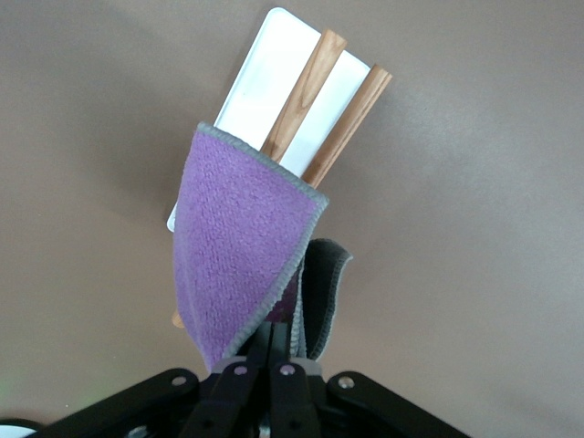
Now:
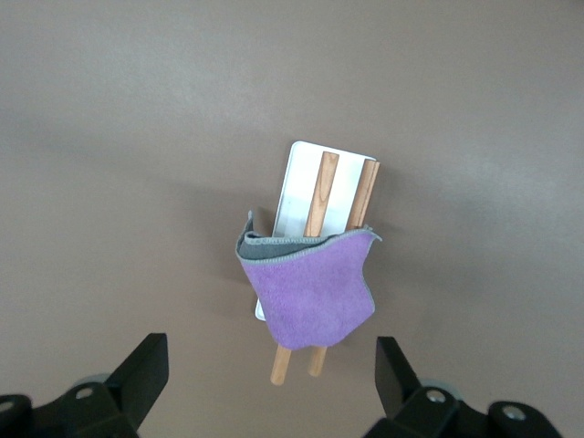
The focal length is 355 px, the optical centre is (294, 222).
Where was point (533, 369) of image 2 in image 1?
[437, 331]
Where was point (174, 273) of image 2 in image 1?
[61, 145]
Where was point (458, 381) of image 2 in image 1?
[367, 331]
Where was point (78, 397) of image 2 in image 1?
on the gripper
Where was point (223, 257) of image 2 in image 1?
[136, 142]
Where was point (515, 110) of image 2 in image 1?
[546, 63]
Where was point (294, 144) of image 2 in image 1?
[272, 10]
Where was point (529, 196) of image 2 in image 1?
[511, 169]
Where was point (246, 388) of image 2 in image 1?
[139, 300]
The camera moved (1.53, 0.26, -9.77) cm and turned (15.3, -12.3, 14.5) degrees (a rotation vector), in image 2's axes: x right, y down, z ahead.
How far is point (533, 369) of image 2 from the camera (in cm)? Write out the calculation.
Match in image 1: (437, 331)
Lens distortion: small
With the camera's turn undone = (437, 331) rotated by (-15.3, 12.3, -14.5) degrees = (606, 407)
Shift in x = 606 − 533 = 73 px
Pixels from centre = 606 − 294 = 312 px
Depth = (focal length × move right − pixels from centre × move ahead) / shift = (355 × 1.53 − 312 × (-9.77)) / 73 = (543.15 − (-3048.24)) / 73 = 3591.39 / 73 = 49.2 cm
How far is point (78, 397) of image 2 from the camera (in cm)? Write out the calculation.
Match in image 1: it moves with the camera, so can't triangulate
Estimated depth ≈ 10.2 cm
